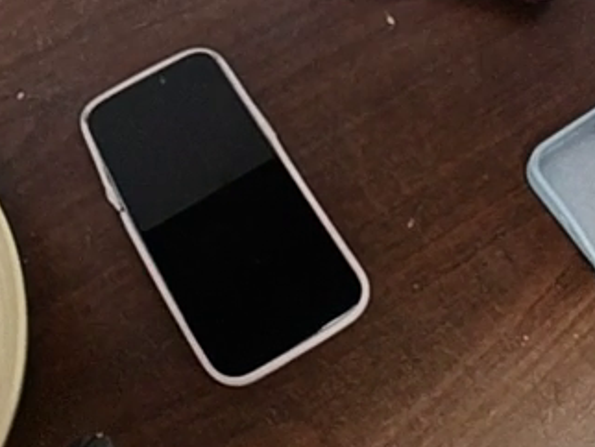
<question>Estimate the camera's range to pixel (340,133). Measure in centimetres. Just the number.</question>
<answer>28.8</answer>
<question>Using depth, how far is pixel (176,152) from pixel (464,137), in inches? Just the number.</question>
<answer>5.3</answer>
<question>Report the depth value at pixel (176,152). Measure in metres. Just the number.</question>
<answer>0.275</answer>
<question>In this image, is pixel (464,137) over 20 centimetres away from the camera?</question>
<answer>yes</answer>
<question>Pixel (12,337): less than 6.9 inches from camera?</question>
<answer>no</answer>
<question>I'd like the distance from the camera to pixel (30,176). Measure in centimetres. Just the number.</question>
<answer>28.8</answer>
